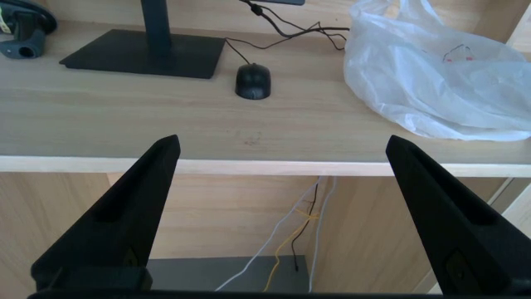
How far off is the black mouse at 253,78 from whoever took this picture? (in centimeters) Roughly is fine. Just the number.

38

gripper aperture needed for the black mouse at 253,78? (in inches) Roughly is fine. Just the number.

2

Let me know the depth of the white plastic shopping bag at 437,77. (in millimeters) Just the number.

313

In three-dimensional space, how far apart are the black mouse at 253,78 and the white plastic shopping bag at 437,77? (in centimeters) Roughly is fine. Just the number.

23

